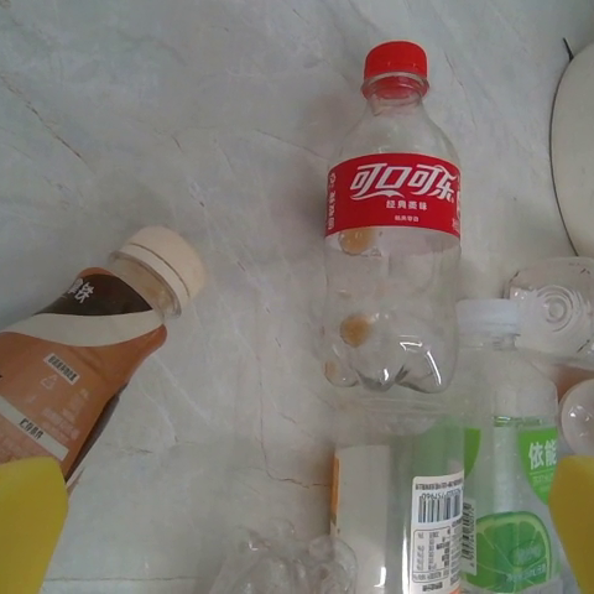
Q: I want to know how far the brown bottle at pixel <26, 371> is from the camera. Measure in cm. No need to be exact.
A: about 13 cm
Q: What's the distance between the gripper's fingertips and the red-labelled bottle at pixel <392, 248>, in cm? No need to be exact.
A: about 13 cm
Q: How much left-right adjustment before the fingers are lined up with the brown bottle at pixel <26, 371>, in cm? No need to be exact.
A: left 8 cm
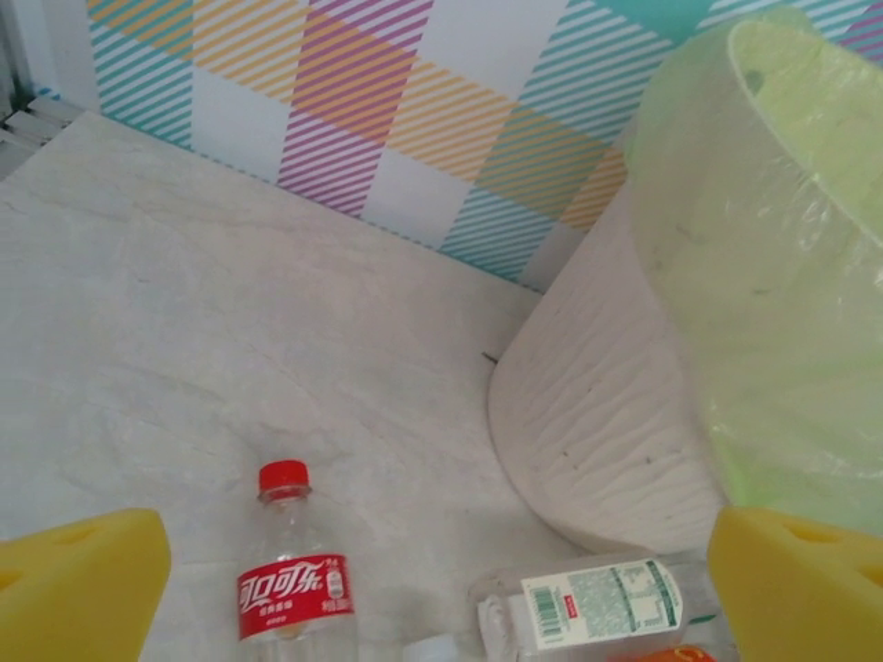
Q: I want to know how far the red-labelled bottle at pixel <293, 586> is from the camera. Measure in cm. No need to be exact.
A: about 28 cm
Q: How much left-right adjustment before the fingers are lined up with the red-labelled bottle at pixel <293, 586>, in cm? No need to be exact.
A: left 7 cm
